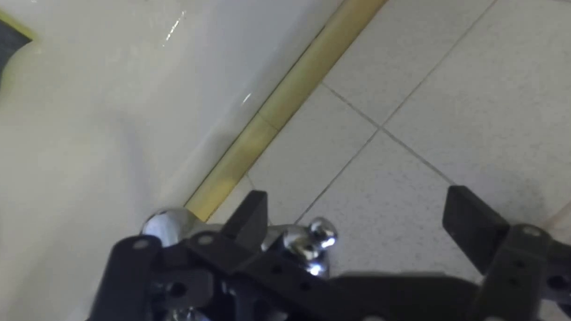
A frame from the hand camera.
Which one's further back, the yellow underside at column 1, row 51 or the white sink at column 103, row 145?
the white sink
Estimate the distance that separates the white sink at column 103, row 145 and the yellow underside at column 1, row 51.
0.139 m
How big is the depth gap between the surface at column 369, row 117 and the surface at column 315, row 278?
0.157 m
